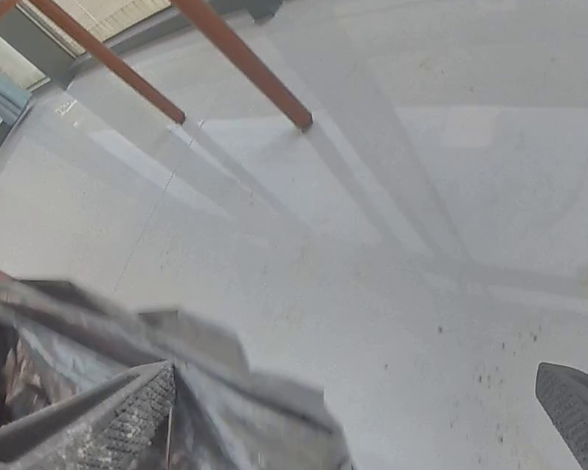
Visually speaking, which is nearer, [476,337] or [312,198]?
[476,337]

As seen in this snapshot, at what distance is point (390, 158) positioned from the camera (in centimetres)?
38.6

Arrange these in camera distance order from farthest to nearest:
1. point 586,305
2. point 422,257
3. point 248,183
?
point 248,183 → point 422,257 → point 586,305

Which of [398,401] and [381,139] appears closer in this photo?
[398,401]

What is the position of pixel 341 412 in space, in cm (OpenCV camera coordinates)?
(3.8, 15.4, 31.8)

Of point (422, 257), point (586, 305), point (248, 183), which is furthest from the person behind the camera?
point (248, 183)

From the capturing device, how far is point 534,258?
0.861 feet

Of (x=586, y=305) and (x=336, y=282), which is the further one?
(x=336, y=282)

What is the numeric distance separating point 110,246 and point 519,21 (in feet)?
2.336

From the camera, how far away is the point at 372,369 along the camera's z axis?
1.033 ft

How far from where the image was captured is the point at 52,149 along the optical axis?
114.6cm

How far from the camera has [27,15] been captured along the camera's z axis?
1291 mm

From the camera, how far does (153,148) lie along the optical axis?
0.714 meters

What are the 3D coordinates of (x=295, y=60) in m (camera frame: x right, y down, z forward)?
(-0.003, -0.273, 0.568)

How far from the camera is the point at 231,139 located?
1.909 feet

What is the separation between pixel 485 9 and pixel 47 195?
111.2 centimetres

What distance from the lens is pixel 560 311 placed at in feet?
0.780

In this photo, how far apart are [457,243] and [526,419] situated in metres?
0.150

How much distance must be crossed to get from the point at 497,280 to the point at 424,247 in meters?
0.072

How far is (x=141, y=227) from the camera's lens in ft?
2.048

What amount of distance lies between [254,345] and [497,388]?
244 mm

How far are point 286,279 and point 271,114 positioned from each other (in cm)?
26.0

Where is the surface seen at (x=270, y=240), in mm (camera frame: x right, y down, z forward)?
(-28, 7, 447)
